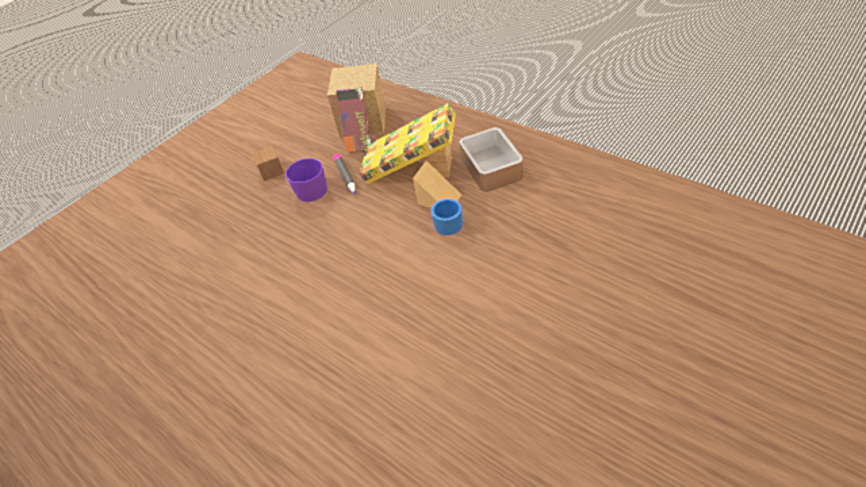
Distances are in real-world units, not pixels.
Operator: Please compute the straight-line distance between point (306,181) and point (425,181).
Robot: about 229 mm
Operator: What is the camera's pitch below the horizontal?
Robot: about 47°
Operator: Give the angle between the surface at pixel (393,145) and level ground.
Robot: about 28°
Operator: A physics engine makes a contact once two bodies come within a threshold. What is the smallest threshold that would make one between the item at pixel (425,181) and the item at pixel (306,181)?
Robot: about 190 mm
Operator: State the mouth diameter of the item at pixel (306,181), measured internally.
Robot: about 69 mm
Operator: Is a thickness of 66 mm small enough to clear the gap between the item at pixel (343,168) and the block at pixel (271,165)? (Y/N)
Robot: Y
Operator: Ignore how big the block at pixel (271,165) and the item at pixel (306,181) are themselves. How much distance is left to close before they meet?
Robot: about 56 mm
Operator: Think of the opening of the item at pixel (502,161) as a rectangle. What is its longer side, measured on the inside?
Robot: about 109 mm
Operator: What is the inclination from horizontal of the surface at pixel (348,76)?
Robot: about 0°
